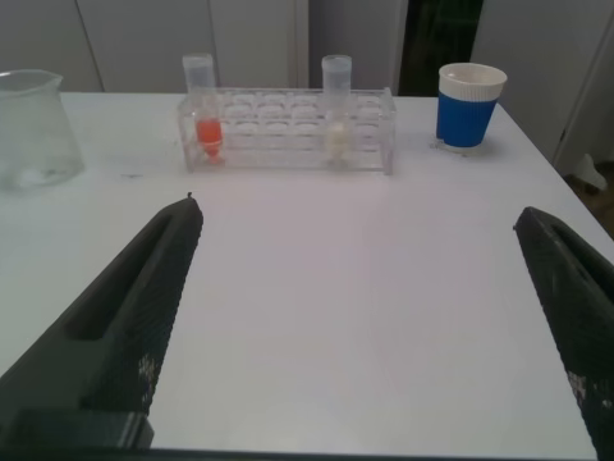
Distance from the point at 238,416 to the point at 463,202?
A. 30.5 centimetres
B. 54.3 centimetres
A.
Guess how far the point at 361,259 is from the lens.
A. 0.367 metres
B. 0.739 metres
A.
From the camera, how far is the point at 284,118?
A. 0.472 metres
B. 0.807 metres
A.
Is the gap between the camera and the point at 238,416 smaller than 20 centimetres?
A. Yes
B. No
B.
